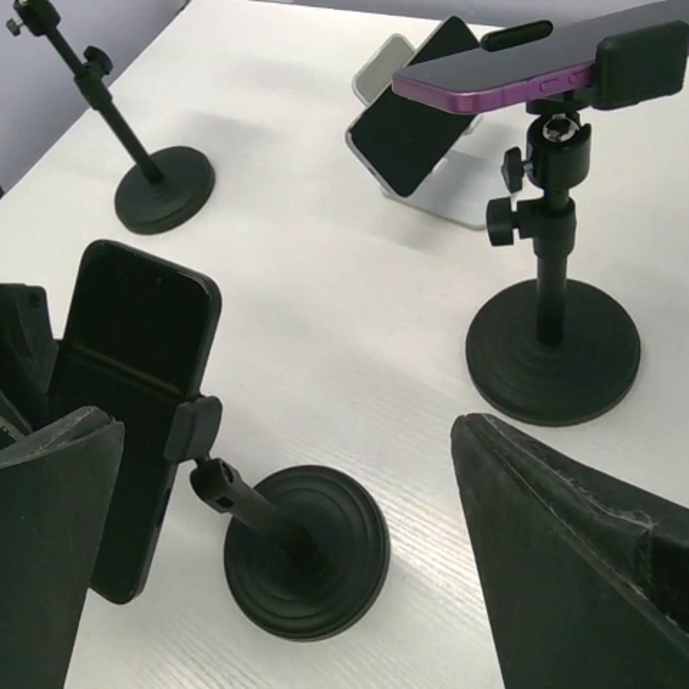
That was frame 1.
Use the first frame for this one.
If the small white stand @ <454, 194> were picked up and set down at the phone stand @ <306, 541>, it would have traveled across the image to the left.
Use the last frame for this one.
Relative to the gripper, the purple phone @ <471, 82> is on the right.
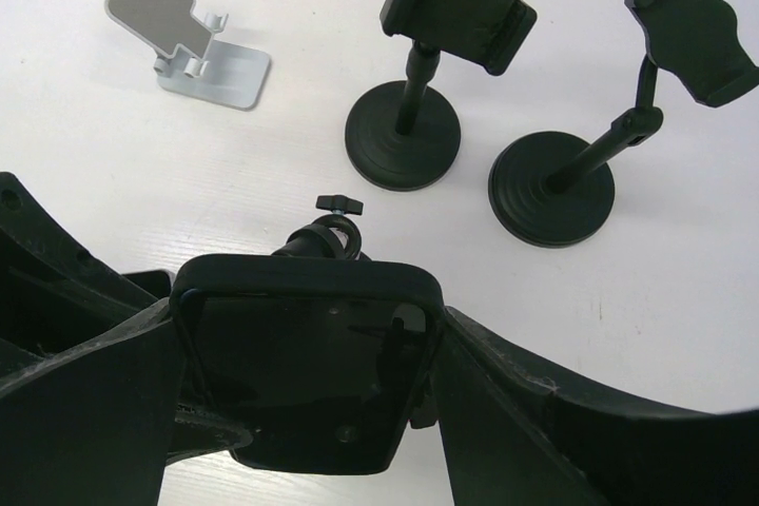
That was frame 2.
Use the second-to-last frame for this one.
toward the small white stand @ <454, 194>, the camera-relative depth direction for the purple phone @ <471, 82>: farther
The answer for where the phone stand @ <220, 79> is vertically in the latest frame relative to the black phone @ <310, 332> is up.
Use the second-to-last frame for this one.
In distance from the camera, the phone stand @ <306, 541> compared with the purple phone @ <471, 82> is farther.
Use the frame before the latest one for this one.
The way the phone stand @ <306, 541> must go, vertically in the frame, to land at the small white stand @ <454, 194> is up.
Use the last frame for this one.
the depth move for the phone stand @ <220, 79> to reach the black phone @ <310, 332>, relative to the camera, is closer
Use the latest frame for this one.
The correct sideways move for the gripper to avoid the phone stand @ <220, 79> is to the right.
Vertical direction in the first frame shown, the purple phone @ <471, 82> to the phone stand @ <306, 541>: down.
